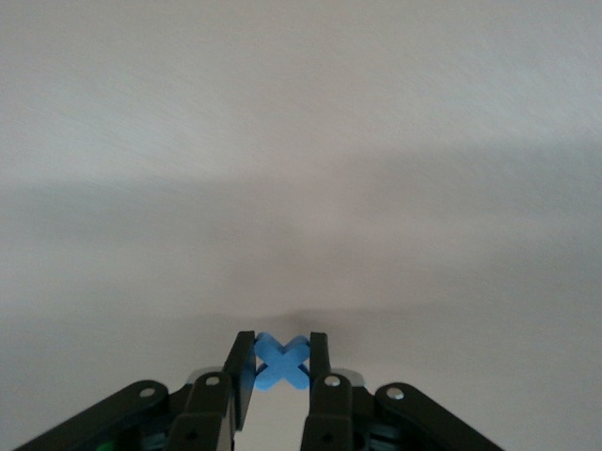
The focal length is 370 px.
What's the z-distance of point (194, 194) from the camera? 17.9 centimeters.
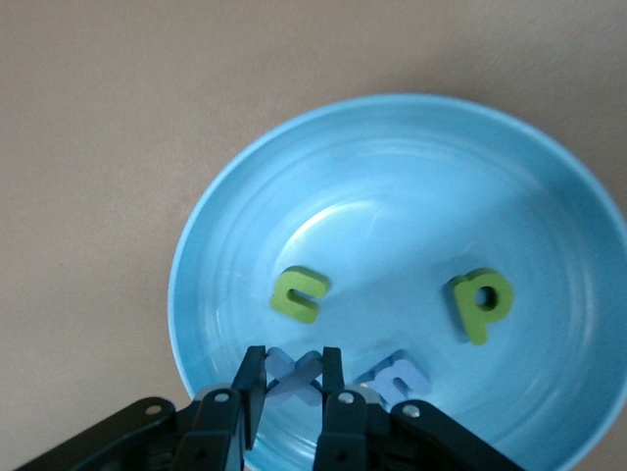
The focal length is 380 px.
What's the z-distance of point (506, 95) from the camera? 16.0 centimeters.
